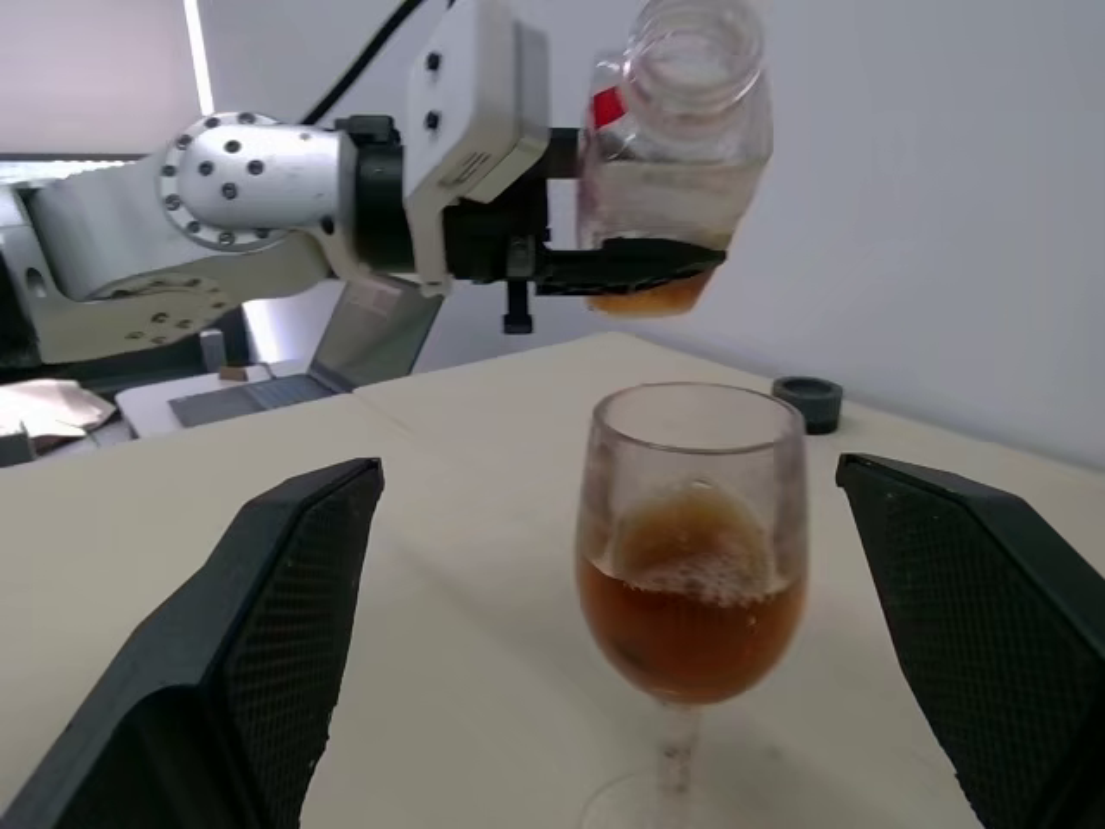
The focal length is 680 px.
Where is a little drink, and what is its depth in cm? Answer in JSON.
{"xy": [637, 299], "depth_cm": 26.0}
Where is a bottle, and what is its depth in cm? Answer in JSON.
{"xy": [677, 154], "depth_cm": 19.3}
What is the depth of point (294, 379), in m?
0.97
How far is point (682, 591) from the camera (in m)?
0.18
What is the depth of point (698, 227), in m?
0.23
